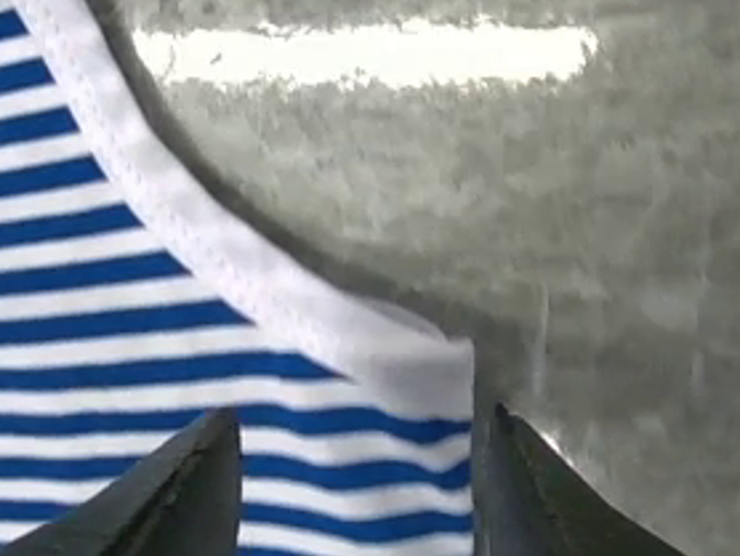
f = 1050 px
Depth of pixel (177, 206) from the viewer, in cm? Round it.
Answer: 19 cm
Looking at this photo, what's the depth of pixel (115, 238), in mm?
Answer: 193 mm
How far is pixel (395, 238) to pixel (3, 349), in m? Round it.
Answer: 0.09 m
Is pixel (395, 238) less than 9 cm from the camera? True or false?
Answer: false
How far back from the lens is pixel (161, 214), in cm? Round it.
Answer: 19 cm
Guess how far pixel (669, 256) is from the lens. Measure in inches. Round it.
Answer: 6 in
